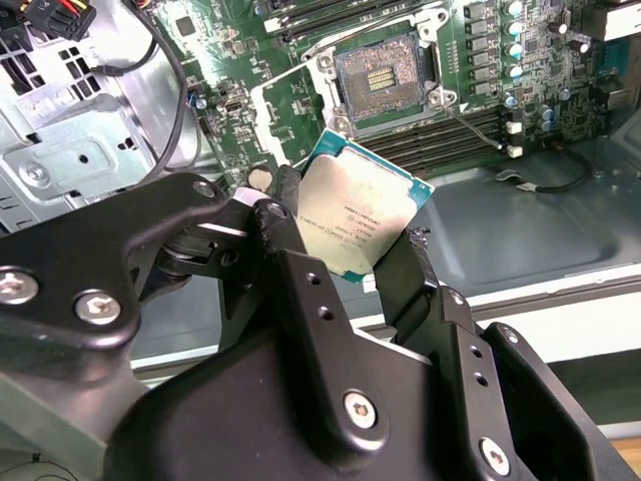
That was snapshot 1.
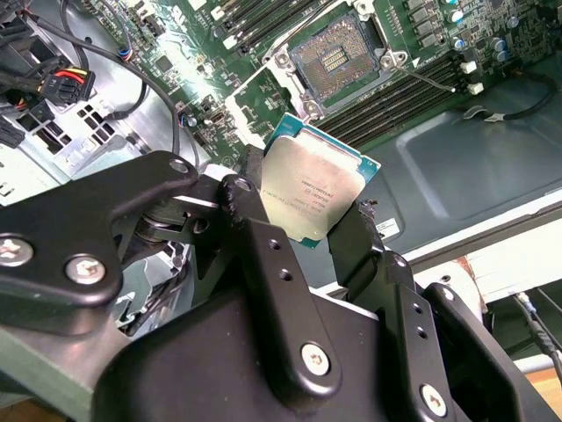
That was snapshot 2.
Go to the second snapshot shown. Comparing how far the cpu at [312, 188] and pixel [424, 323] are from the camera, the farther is the cpu at [312, 188].
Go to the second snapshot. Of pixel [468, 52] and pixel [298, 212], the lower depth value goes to pixel [298, 212].
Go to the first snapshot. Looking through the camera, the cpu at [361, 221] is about 14.5 centimetres away.
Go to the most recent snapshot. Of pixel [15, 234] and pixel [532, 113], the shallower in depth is pixel [15, 234].
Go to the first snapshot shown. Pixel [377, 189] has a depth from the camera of 14.0 centimetres.
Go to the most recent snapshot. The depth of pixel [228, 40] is 26.0 centimetres.
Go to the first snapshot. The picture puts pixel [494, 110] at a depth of 29.8 centimetres.
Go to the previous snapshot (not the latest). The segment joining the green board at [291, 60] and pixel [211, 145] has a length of 9.4 centimetres.
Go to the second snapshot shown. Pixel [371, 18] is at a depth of 26.3 centimetres.
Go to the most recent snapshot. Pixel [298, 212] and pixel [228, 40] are 17.4 centimetres apart.
